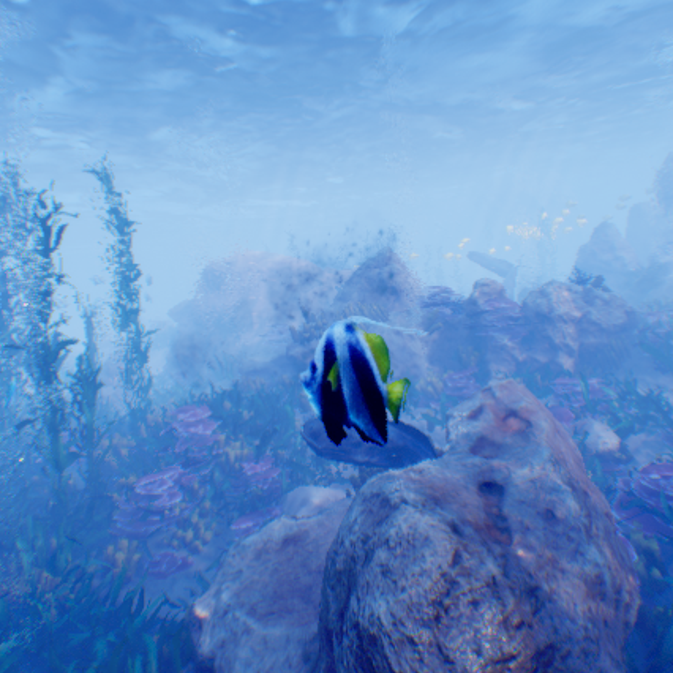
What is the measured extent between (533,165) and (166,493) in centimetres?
4946

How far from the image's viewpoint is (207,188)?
44.3 metres

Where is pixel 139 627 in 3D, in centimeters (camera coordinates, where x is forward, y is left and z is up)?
(777, 275, -403)

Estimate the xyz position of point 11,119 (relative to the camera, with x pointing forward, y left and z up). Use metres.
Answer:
(22.68, 14.97, 10.10)

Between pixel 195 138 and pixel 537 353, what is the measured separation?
2387 cm

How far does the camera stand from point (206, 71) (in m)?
19.4

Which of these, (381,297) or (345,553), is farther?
(381,297)

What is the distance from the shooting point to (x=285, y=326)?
67.4 feet

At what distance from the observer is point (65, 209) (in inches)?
1874

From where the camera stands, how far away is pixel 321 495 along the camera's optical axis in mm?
9672

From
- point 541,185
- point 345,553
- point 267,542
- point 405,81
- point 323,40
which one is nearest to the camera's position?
point 345,553

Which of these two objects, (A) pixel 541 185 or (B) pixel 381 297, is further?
(A) pixel 541 185

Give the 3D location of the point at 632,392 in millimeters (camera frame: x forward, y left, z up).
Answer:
(10503, -6137, -1105)

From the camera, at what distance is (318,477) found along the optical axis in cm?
1113

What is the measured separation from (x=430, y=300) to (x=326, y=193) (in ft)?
140

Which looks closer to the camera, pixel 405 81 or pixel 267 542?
pixel 267 542

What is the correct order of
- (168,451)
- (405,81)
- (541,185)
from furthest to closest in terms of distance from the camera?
1. (541,185)
2. (405,81)
3. (168,451)

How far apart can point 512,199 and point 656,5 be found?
39.2 metres

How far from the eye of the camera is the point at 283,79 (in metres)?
20.9

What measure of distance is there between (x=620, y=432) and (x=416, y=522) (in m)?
7.42

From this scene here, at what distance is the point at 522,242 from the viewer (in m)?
53.4

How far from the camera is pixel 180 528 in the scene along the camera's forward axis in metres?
9.80

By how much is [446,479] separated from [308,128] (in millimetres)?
26899
